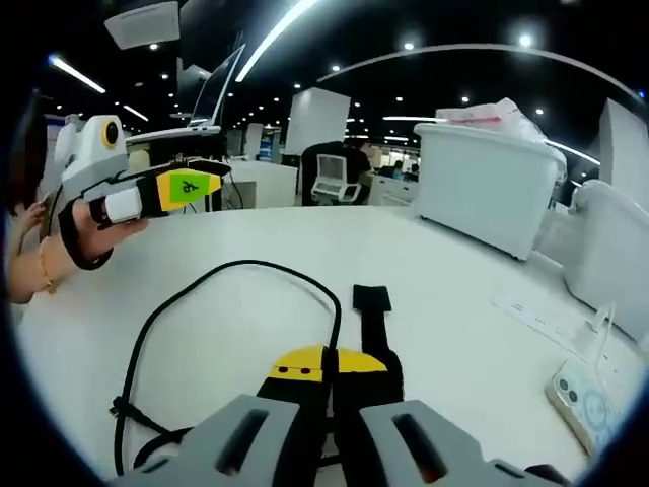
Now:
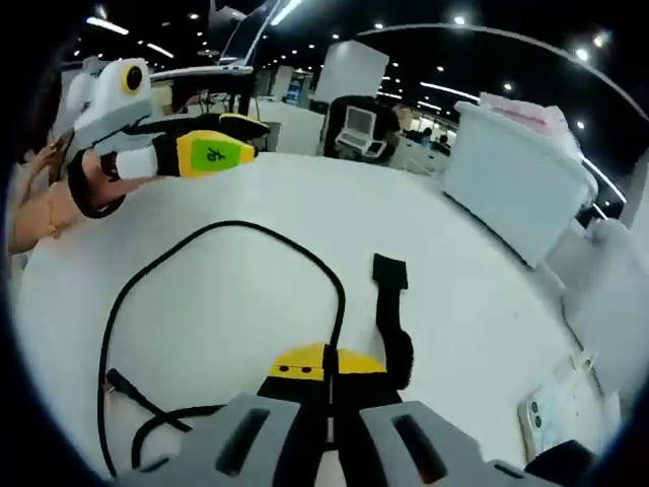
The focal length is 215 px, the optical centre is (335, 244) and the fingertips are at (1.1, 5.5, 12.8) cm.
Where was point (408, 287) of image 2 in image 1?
[391, 309]
